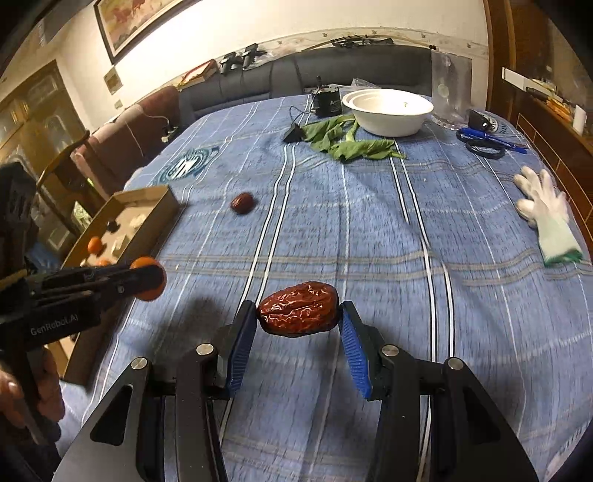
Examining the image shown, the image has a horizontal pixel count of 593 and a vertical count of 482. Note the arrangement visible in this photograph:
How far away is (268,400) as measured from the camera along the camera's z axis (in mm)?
129

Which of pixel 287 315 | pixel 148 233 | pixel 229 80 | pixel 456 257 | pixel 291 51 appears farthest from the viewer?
pixel 229 80

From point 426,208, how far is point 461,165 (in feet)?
0.371

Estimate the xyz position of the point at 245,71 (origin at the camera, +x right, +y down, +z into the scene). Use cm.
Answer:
(-28.3, -103.1, 101.8)

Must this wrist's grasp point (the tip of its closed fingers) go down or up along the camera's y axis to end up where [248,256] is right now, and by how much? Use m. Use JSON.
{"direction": "up", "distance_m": 0.029}

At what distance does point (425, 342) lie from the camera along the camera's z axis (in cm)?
12.9

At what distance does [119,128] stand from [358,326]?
5.549 feet

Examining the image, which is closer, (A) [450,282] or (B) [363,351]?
(B) [363,351]

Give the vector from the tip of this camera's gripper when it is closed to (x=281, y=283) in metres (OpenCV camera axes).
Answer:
(-0.011, -0.007, 0.057)

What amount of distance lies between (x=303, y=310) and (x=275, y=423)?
8.7cm

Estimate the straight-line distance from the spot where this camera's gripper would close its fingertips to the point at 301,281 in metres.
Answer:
0.055

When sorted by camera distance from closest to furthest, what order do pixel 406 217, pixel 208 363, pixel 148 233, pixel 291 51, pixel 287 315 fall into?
pixel 208 363
pixel 287 315
pixel 406 217
pixel 148 233
pixel 291 51

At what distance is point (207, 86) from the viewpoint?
3.704 ft

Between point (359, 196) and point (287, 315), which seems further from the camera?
point (359, 196)

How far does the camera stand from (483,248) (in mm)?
157

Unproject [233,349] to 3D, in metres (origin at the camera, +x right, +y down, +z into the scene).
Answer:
(-0.023, 0.038, 0.078)

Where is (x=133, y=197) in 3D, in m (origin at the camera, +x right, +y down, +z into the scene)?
(-0.280, -0.088, 0.317)

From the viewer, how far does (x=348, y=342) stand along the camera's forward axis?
98 mm

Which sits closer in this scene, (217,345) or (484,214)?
(217,345)

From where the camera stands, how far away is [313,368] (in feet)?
0.453

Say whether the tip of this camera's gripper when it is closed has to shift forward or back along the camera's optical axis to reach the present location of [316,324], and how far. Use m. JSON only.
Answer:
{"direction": "back", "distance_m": 0.022}

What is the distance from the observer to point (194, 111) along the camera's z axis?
1265mm

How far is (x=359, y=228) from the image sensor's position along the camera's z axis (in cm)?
20.3

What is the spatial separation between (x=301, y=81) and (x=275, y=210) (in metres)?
1.115

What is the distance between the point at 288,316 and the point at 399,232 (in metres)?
0.122

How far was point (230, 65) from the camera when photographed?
1.078 m

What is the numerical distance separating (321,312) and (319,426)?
8.2 cm
